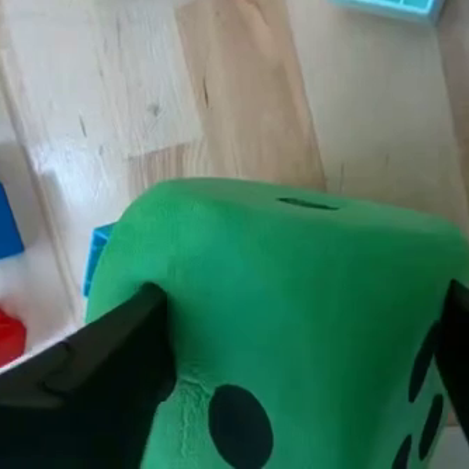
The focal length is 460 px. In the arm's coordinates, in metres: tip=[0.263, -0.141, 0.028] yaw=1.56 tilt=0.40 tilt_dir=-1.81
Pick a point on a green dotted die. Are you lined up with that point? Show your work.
Green dotted die: at (285, 315)
Where the gripper would land: (302, 300)
Offset right in the picture ≈ 0.007 m (measured in the arm's xy plane; from this camera angle, the point appears left of the landing spot)
Offset up in the picture ≈ 0.012 m (measured in the arm's xy plane; from this camera angle, the point appears below the landing spot)
Picture right, in the arm's axes = (cos(yaw), sin(yaw)) = (cos(1.56), sin(1.56)) = (0.011, 1.000)
Picture up, in the arm's axes = (-sin(yaw), cos(yaw)) = (-1.000, 0.011)
Move = offset right × picture right + offset up × picture up = 0.007 × (0.011, 1.000) + 0.012 × (-1.000, 0.011) = (-0.012, 0.007) m
New position = tip + move = (0.263, -0.141) + (-0.012, 0.007) = (0.251, -0.134) m
Length of the move = √((-0.012)² + 0.007²) = 0.014 m
Lined up (within 0.02 m)? 0.014 < 0.02, so yes
